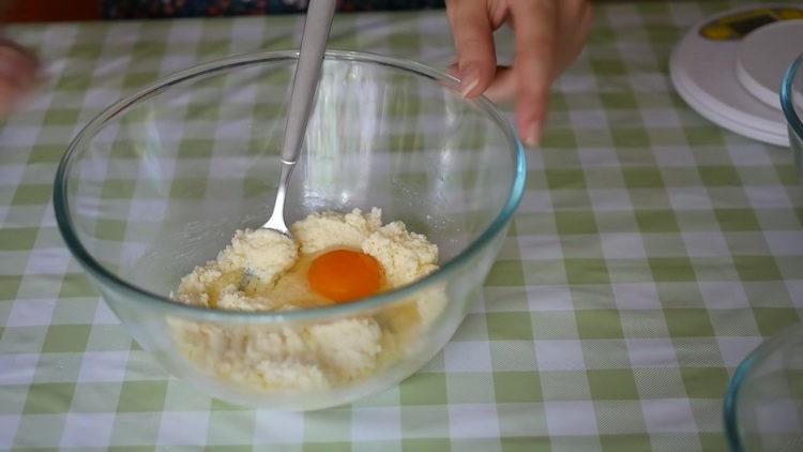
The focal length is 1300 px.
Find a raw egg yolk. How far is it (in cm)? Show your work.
Pixel: (345, 274)
Endpoints: (306, 273), (381, 275)
Size in the image = sqrt((381 - 306)**2 + (275 - 273)**2) = 75 px
Actual size ~ 4.0 cm
Depth = focal length * actual size / size in the image = 1300 * 4.0 / 75 = 69.3 cm
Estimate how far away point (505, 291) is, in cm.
74.1
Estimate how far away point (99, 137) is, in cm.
71.5
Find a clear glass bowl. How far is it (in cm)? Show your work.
Pixel: (230, 180)
Endpoints: (60, 228), (523, 183)
Size in the image = sqrt((523 - 60)**2 + (228 - 183)**2) = 465 px
Actual size ~ 26.7 cm
Depth = focal length * actual size / size in the image = 1300 * 26.7 / 465 = 74.6 cm
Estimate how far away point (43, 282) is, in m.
0.748
